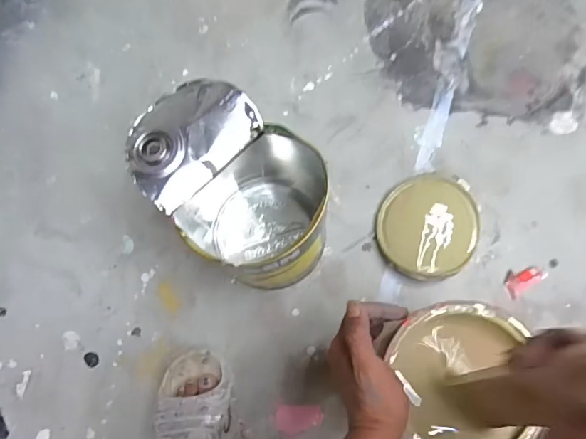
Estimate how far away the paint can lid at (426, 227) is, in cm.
66.1
